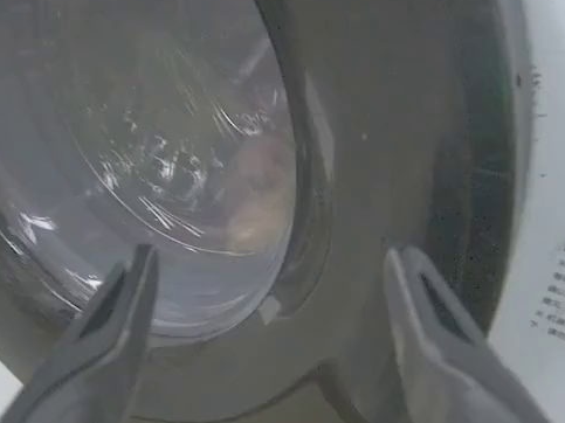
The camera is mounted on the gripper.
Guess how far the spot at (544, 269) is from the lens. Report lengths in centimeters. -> Approximately 24.1 centimeters.
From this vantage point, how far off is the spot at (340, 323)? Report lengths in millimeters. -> Approximately 253 millimeters.
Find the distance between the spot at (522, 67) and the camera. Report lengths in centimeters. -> Approximately 19.2 centimeters.
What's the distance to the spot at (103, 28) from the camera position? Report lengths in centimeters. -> Approximately 34.9 centimeters.
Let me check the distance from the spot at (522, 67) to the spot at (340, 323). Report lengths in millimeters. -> Approximately 126 millimeters.
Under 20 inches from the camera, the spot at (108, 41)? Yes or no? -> Yes.
